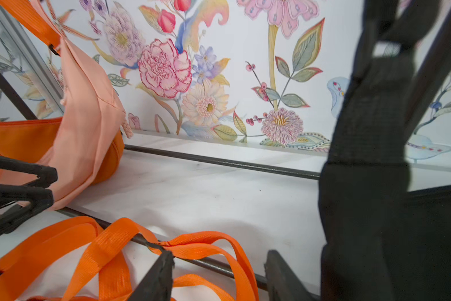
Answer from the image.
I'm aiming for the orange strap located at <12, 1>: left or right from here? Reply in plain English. With respect to the fingers, the orange strap located at <12, 1> is located on the left.
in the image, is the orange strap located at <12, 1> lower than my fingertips No.
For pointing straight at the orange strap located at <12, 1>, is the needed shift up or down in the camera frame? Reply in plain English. In the camera picture, the jaws need to travel toward the orange strap located at <12, 1> by going up.
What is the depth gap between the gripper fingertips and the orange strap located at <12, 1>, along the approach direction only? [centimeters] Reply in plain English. The approach depth from the fingertips to the orange strap located at <12, 1> is about 25.5 cm.
